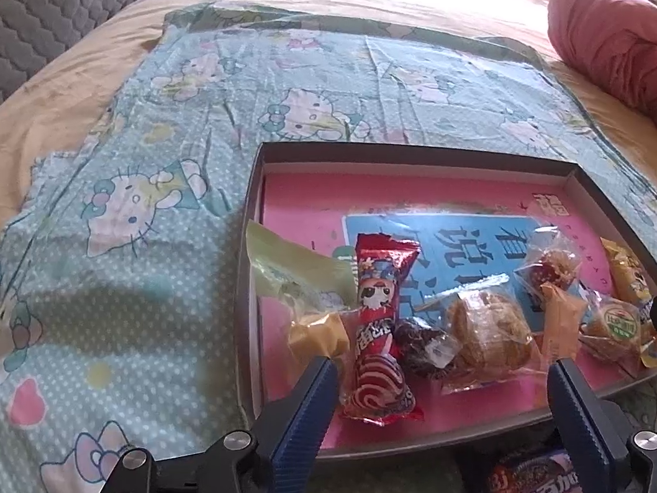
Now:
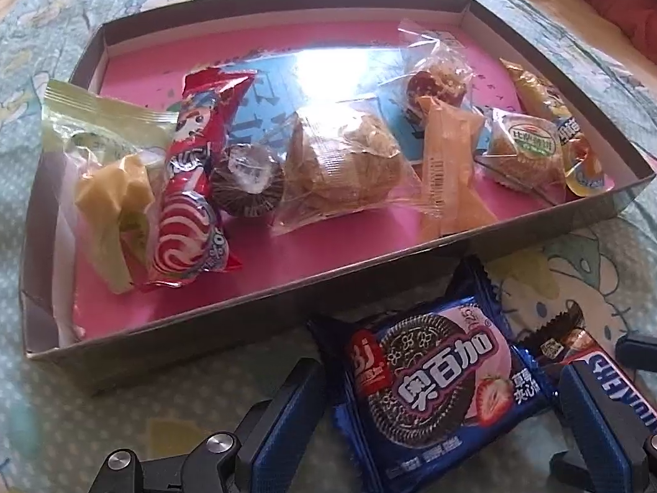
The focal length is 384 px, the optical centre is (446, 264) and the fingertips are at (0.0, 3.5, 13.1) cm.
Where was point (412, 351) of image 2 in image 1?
[531, 480]
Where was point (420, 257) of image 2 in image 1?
[543, 422]
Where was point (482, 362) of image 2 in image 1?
[572, 489]
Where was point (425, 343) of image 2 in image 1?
[540, 476]
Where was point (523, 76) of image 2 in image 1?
[617, 257]
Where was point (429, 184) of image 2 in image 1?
[547, 361]
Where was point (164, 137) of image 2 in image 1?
[338, 284]
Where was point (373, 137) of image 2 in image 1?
[515, 327]
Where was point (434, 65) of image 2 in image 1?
[555, 257]
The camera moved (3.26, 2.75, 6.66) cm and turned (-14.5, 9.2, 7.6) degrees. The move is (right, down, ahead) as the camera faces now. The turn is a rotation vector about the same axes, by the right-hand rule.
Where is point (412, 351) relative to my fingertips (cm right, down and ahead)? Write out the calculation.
In image 1: (531, 480)
Lens distortion: too large to triangulate
Estimated depth ~ 11.3 cm
Right of the camera = (x - centre x) * depth / focal length = (412 - 446) * 11.3 / 384 = -1.0 cm
Down from the camera = (y - centre y) * depth / focal length = (351 - 264) * 11.3 / 384 = 2.6 cm
From the fingertips = (right, down, depth) - fingertips = (-1.0, 2.6, 11.3) - (0.0, 3.5, 13.1) = (-1.0, -0.9, -1.8) cm
Would the fingertips close on that exact spot? maybe
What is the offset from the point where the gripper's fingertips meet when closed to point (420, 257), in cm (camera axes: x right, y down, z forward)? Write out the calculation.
In image 1: (543, 422)
Lens distortion: too large to triangulate
Estimated depth ~ 12.4 cm
Right of the camera = (x - centre x) * depth / focal length = (420 - 446) * 12.4 / 384 = -0.8 cm
Down from the camera = (y - centre y) * depth / focal length = (257 - 264) * 12.4 / 384 = -0.2 cm
From the fingertips = (right, down, depth) - fingertips = (-0.8, -0.2, 12.4) - (0.0, 3.5, 13.1) = (-0.8, -3.7, -0.7) cm
Would the fingertips close on that exact spot? no
